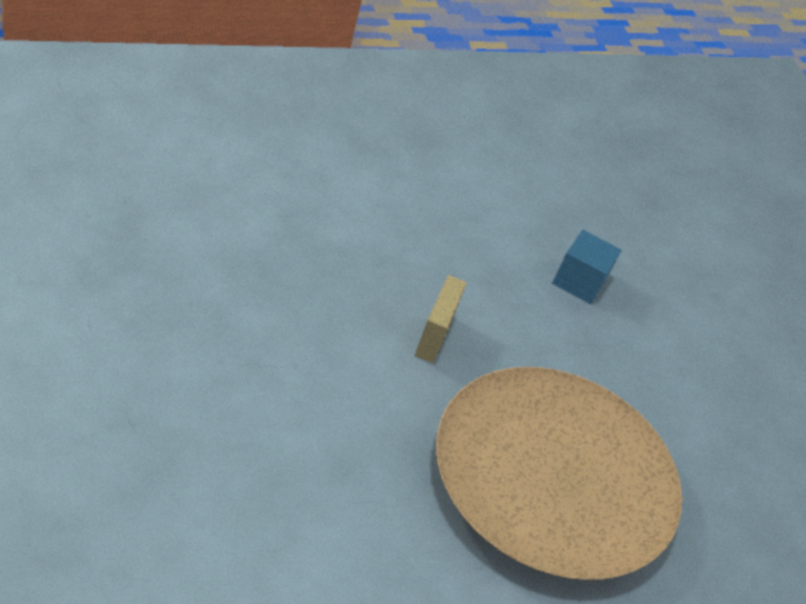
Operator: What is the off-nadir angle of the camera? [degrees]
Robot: 45°
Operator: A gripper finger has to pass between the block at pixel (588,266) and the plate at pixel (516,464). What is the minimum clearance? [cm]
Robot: 10.9 centimeters
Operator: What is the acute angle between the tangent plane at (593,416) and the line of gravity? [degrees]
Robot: 65°
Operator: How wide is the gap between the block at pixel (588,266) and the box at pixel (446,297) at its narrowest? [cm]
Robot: 11.0 centimeters
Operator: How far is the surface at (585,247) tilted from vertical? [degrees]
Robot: 90°
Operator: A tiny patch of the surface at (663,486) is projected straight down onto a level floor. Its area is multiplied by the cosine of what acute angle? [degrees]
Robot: 32°
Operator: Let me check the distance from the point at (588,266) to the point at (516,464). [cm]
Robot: 20.9 centimeters
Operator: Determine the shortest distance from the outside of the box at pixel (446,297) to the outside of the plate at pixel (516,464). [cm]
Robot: 4.0 centimeters
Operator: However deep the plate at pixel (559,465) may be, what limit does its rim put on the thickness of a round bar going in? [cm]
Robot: 18.8 centimeters
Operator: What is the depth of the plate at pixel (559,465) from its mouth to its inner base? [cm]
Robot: 2.0 centimeters
